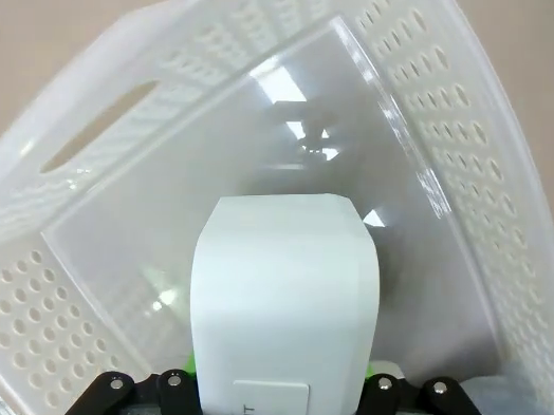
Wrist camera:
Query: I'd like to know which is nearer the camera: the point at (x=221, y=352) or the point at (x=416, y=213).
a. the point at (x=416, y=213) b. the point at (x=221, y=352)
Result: b
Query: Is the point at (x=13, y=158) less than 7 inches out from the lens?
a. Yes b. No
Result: a
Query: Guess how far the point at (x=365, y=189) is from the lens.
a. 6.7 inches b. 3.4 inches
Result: a
